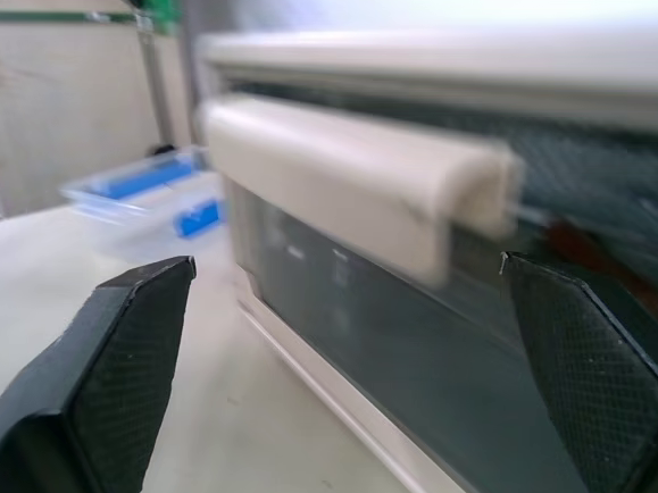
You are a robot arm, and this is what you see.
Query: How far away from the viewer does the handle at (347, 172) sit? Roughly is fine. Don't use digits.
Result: Twelve centimetres.
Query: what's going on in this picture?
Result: two black gripper fingers are spread in front of a cream-coloured curved handle on a dark see-through panel, with a clear box with blue parts blurred on the pale surface behind.
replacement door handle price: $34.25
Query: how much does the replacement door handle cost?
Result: the replacement door handle costs $34.25.
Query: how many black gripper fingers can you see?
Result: there are two black gripper fingers.
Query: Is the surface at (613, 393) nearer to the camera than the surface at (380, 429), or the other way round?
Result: The surface at (613, 393).
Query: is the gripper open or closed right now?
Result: it's open
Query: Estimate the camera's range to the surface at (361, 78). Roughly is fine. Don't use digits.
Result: Fifteen centimetres.
